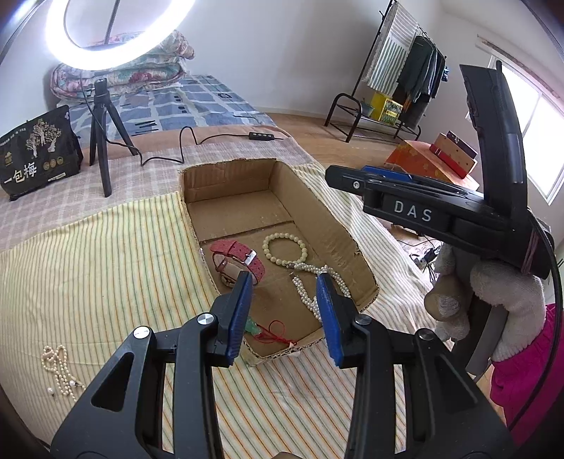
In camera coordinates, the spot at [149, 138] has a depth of 16.6 in.
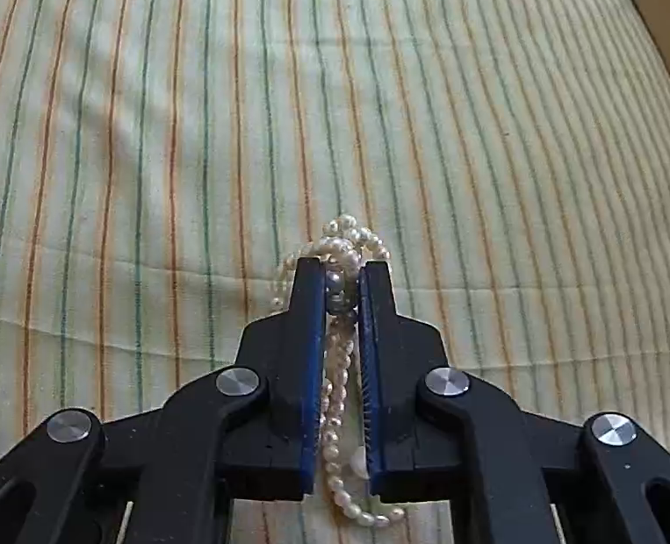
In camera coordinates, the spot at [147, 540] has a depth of 2.2 in.
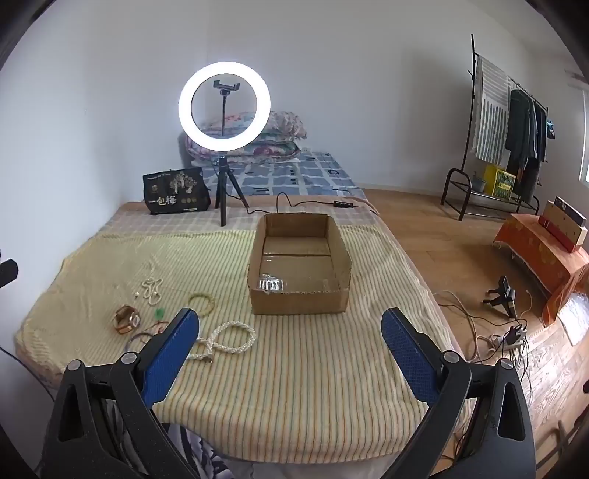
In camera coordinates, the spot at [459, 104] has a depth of 53.5 in.
